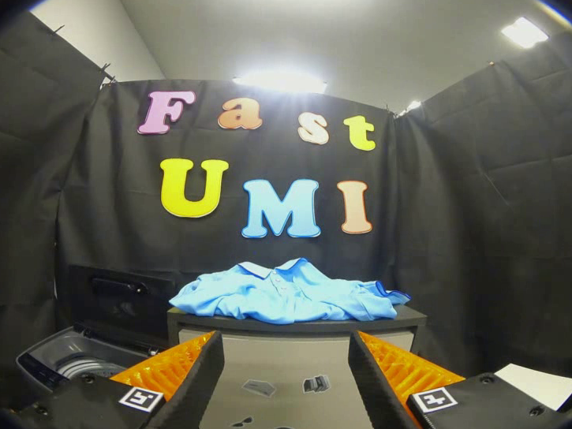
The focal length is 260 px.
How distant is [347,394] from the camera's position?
0.31 metres

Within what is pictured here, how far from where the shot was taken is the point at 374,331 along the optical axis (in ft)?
1.04

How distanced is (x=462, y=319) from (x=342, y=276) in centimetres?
60.7

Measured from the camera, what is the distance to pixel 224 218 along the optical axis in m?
1.15

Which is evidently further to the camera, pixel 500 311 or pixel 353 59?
pixel 353 59

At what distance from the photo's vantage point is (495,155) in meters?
0.80

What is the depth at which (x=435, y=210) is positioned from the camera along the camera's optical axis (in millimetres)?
1079

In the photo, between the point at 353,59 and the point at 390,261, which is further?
the point at 353,59

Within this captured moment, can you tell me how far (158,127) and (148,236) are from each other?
2.088ft

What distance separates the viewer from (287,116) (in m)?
1.32

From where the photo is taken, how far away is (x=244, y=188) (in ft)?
3.90

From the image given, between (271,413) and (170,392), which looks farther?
(271,413)

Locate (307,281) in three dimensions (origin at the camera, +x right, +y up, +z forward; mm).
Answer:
(46, -167, 539)

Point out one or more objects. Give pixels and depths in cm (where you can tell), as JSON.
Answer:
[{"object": "beige cabinet", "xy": [287, 414], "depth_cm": 30.3}, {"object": "washing machine", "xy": [69, 359]}, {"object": "white sheet", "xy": [540, 384]}, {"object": "light blue shirt", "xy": [287, 293]}]

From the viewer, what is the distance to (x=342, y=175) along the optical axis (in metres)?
1.27

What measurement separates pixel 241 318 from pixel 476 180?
3.641 ft

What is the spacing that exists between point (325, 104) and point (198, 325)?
58.22 inches

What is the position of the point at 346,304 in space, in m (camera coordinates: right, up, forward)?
(0.088, -0.149, 0.346)
